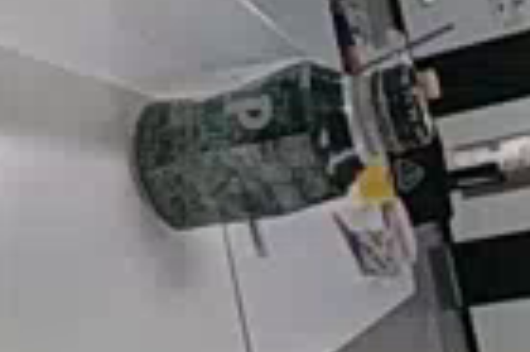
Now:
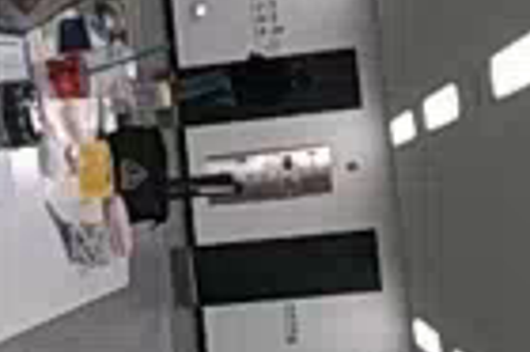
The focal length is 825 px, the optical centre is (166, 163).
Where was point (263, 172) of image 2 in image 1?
[520, 157]
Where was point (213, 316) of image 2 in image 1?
[482, 316]
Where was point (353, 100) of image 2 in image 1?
out of view
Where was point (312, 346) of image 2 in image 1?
out of view
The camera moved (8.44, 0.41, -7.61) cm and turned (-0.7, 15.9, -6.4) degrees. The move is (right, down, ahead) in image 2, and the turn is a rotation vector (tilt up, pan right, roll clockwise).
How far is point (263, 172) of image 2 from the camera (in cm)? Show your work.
Match in image 1: (520, 157)
Lens distortion: small
With the camera's turn undone = (520, 157) rotated by (0.7, -15.9, 6.4) degrees = (272, 172)
Parallax in x = 272 - 263 = 9 px, too small to triangulate
Depth ≈ 733.8 cm
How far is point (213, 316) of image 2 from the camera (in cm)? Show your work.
Match in image 1: (482, 316)
Lens distortion: small
With the camera's turn undone = (482, 316) rotated by (0.7, -15.9, 6.4) degrees = (222, 317)
Parallax in x = 222 - 213 = 9 px, too small to triangulate
Depth ≈ 729.2 cm
